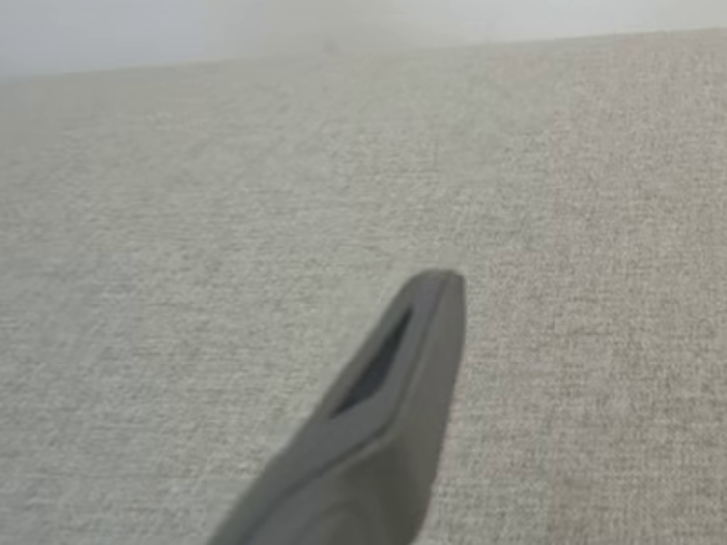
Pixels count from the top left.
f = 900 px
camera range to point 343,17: 58.8 cm
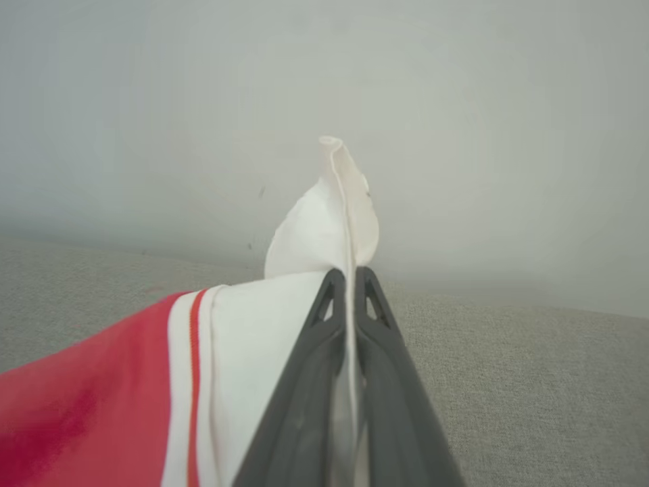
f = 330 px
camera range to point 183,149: 42.8 cm
